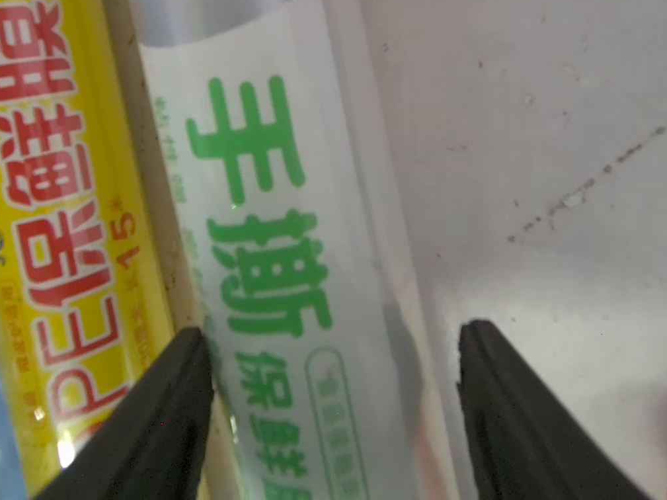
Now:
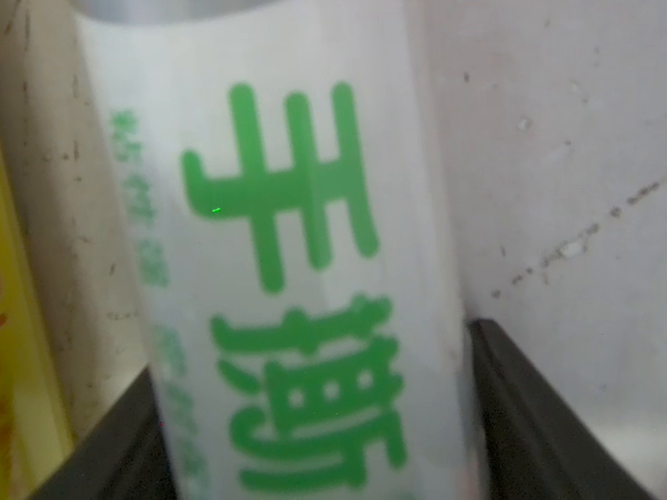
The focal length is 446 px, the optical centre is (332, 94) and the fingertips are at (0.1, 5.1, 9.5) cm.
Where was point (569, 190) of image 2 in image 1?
[568, 151]
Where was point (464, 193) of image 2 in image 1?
[482, 156]
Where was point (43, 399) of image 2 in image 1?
[162, 315]
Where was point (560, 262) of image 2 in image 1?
[564, 211]
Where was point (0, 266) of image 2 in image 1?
[135, 211]
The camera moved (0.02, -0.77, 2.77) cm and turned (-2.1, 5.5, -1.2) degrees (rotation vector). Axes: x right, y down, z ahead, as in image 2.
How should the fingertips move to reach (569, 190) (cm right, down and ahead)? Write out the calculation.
In image 1: (568, 151)
Lens distortion: small
Without the rotation = (568, 151) rotated by (2.1, -5.5, 1.2) degrees = (514, 137)
Shift in x = 514 - 569 = -55 px
Pixels from centre = 514 - 332 = 182 px
Depth = (focal length × move right - pixels from centre × move ahead) / shift = (446 × 0.02 - 182 × 2.77) / (-55) = (8.92 - 504.14) / (-55) = -495.22 / (-55) = 9.0 cm
Right of the camera = (x - centre x) × depth / focal length = (569 - 332) × 9.0 / 446 = 4.8 cm
Down from the camera = (y - centre y) × depth / focal length = (190 - 94) × 9.0 / 446 = 1.9 cm
Offset = (right, down, depth) - fingertips = (4.8, 1.9, 9.0) - (0.1, 5.1, 9.5) = (4.7, -3.2, -0.5) cm
Between the fingers? no
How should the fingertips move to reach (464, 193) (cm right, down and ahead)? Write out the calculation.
In image 1: (482, 156)
Lens distortion: small
Without the rotation = (482, 156) rotated by (2.1, -5.5, 1.2) degrees = (434, 141)
Shift in y = 141 - 193 = -52 px
Pixels from centre = 141 - 94 = 47 px
Depth = (focal length × move down - pixels from centre × move ahead) / shift = (446 × (-0.77) - 47 × 2.77) / (-52) = (-343.42 - 130.19) / (-52) = -473.61 / (-52) = 9.1 cm
Right of the camera = (x - centre x) × depth / focal length = (464 - 332) × 9.1 / 446 = 2.7 cm
Down from the camera = (y - centre y) × depth / focal length = (193 - 94) × 9.1 / 446 = 2.0 cm
Offset = (right, down, depth) - fingertips = (2.7, 2.0, 9.1) - (0.1, 5.1, 9.5) = (2.6, -3.1, -0.4) cm
Between the fingers? no
